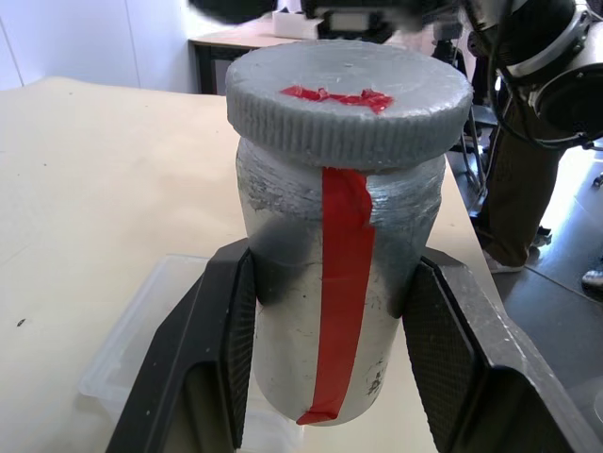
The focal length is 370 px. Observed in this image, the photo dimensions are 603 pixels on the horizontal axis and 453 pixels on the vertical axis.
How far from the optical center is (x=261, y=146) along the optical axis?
2.61 inches

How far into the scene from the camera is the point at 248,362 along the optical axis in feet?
0.262

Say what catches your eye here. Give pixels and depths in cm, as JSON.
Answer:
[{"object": "lid", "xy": [349, 99], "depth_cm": 6.3}]

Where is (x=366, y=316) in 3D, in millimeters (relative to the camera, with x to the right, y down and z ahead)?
(14, 20, 81)

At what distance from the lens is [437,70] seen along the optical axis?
79 millimetres

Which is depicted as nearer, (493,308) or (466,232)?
(493,308)

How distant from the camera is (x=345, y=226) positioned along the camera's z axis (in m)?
0.066

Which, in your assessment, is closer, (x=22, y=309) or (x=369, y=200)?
(x=369, y=200)

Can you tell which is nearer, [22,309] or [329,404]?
[329,404]

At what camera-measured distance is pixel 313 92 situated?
0.064 m

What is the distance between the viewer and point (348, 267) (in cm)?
7.1

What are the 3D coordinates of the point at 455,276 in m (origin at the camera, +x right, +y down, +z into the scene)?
(0.031, 0.010, 0.075)

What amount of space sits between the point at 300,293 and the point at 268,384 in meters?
0.043

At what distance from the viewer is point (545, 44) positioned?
27.0 cm

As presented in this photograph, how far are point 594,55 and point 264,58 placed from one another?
0.998 feet

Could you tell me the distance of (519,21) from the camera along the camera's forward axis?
261mm

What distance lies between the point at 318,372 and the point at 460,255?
27.5cm

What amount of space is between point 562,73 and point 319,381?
12.13 inches
